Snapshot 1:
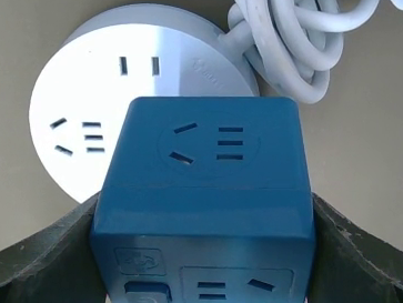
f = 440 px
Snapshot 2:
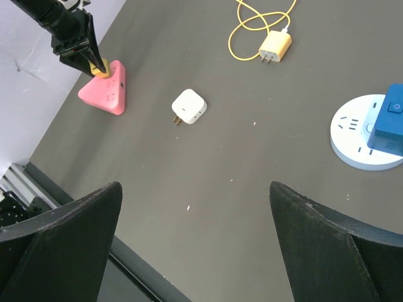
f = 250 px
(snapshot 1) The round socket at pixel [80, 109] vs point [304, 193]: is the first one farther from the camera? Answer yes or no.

Yes

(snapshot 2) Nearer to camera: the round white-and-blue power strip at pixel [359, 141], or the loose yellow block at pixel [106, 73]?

The round white-and-blue power strip

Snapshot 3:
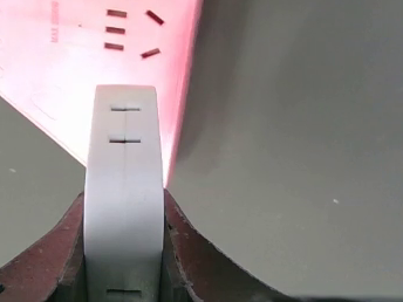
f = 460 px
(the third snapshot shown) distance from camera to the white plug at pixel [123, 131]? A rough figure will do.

12 centimetres

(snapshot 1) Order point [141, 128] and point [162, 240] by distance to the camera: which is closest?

Point [162, 240]

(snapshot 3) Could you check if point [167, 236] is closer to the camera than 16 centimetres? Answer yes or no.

Yes

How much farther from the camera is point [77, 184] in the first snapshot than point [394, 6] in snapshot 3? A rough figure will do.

3 centimetres

